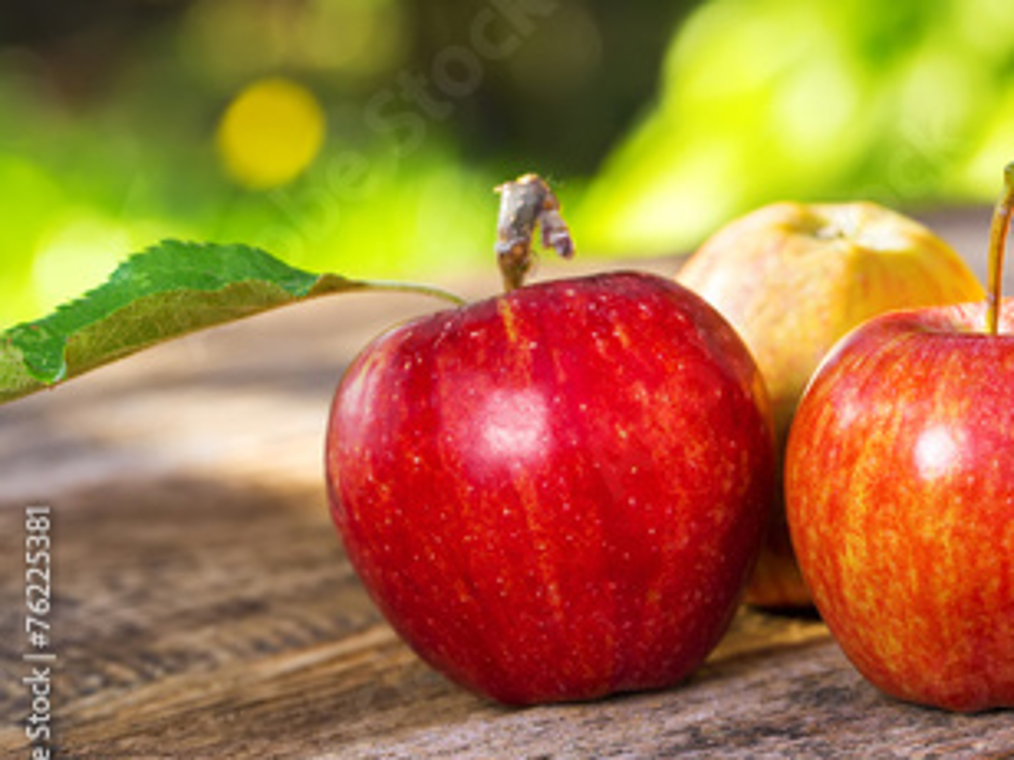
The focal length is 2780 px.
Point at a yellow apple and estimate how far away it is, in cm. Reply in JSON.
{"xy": [814, 310], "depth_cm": 50.7}
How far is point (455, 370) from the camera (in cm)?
45.4
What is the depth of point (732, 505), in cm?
47.0
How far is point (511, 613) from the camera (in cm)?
46.0
